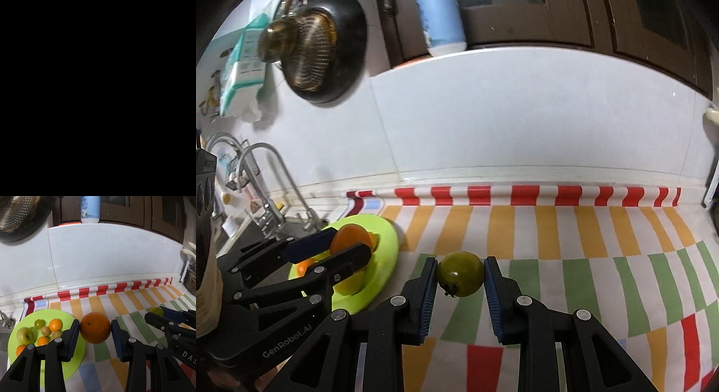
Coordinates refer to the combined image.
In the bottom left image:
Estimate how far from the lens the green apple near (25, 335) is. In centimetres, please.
16.3 centimetres
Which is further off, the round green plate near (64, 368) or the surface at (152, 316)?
The round green plate near (64, 368)
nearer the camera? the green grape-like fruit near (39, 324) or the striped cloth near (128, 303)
The green grape-like fruit
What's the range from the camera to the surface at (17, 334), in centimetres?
15.7 centimetres
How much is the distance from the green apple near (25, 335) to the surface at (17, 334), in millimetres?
25 millimetres
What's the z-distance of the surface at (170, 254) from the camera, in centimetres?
35.5 centimetres
